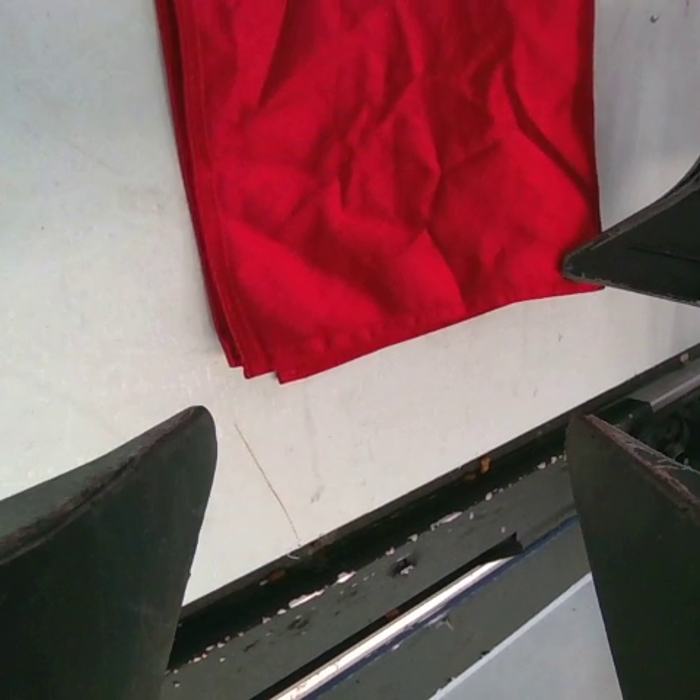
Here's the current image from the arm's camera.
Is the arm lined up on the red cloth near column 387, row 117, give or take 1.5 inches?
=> Yes
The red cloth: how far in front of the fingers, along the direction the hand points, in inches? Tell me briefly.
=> 7.0 inches ahead.
